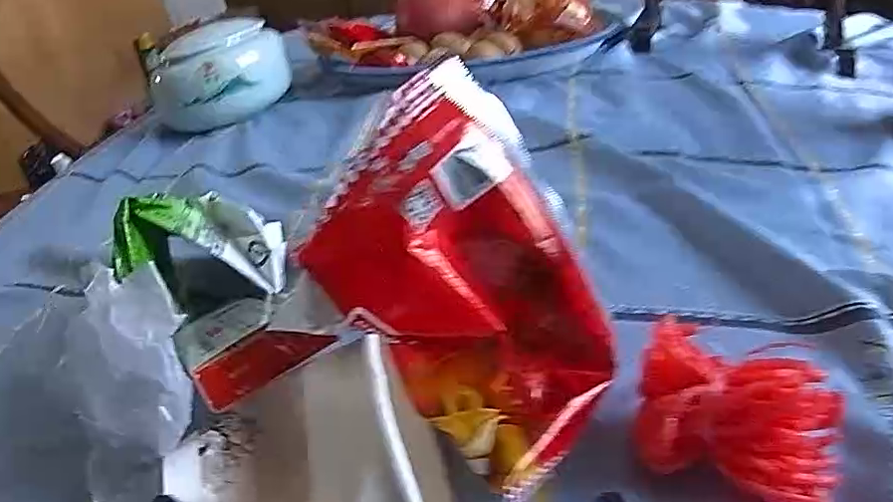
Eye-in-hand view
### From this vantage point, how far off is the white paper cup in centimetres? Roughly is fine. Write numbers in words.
fifteen centimetres

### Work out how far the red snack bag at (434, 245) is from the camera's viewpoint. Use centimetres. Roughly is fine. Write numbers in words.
sixteen centimetres

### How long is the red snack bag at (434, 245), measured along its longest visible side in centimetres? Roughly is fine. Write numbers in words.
ten centimetres

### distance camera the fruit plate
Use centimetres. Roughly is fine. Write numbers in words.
forty-seven centimetres

